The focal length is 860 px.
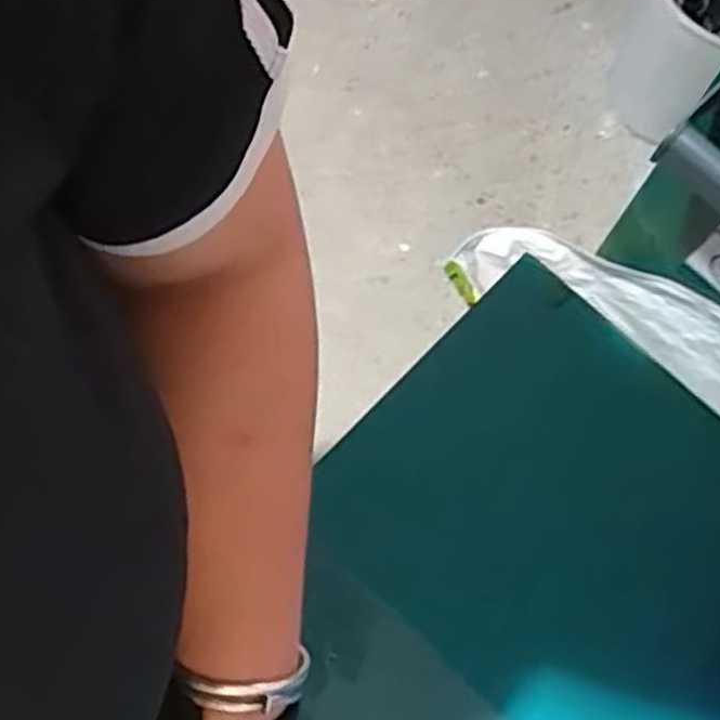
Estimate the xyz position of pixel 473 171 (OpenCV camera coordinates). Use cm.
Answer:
(19.6, -32.5, 146.5)

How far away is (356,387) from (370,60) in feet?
1.963

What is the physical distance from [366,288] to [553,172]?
392 mm

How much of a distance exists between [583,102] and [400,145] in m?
0.323

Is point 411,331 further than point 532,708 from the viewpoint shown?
Yes

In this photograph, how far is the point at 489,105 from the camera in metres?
1.481

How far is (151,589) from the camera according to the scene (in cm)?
21.4

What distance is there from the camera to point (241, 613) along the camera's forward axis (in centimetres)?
34.9

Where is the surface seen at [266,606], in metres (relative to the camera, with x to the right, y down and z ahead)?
(-0.038, 0.100, 0.354)

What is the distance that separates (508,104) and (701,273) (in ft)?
2.474

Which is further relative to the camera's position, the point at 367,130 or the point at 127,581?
the point at 367,130

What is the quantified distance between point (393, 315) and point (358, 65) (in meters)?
0.490

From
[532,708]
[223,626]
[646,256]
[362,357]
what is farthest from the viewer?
[362,357]

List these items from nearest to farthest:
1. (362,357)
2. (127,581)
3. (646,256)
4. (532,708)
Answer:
1. (127,581)
2. (532,708)
3. (646,256)
4. (362,357)

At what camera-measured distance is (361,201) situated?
4.794 ft

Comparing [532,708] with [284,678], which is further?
[532,708]

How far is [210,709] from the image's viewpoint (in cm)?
35.5

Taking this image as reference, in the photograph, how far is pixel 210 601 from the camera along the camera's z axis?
345mm

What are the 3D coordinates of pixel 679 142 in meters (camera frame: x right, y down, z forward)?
(0.216, -0.148, 0.573)

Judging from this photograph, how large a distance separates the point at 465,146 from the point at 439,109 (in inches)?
3.44

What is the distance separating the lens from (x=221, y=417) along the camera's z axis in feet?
1.028

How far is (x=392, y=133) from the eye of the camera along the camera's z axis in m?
1.510

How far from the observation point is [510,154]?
145.8 cm
